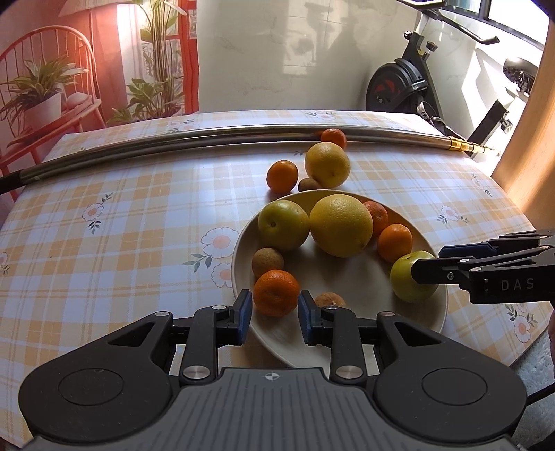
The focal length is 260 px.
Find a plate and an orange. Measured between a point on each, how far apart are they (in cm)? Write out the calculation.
Plate: at (359, 279), depth ≈ 23.1 cm
Orange: at (276, 290), depth ≈ 18.5 cm
Offset across the image ≈ 7.8 cm
Depth offset = 23.1 - 18.5 = 4.6 cm
Distance = √(offset across the image² + depth offset²) = √(7.8² + 4.6²) = 9.1 cm
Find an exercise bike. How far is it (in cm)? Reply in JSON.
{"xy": [401, 86], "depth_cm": 102.3}
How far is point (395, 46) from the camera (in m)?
1.155
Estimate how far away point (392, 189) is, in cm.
33.5
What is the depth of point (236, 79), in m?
1.235
